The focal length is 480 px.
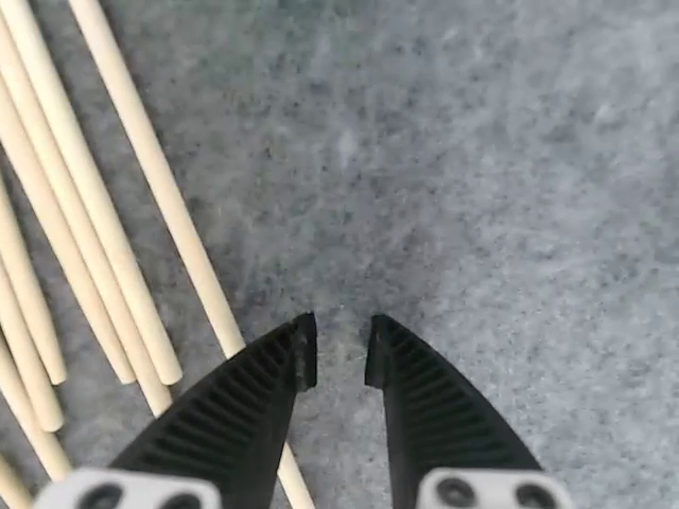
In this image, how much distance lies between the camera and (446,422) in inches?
3.59

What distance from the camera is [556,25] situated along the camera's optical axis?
10.4 cm

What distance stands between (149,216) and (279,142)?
37mm

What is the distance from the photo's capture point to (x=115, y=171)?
11.5cm

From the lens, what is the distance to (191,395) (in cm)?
9.6

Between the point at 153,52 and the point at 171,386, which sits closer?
the point at 153,52

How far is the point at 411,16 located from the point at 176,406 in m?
0.094

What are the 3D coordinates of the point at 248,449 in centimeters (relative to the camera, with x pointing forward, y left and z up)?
(8.7, 1.8, -3.5)

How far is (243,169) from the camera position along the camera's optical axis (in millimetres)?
115

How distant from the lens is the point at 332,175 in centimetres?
11.4

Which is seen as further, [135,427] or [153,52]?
[135,427]

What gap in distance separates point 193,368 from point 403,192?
0.238ft

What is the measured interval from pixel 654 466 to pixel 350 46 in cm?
13.6

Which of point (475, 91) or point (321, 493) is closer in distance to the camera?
point (475, 91)

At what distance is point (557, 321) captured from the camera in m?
0.121

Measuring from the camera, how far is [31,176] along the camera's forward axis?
11.2 cm

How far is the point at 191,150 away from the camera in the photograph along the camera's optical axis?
0.374ft

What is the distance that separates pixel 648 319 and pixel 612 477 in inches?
1.86

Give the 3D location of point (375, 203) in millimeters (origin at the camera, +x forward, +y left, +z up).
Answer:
(115, -6, 13)

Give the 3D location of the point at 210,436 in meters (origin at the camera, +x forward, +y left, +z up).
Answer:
(0.088, 0.026, -0.033)
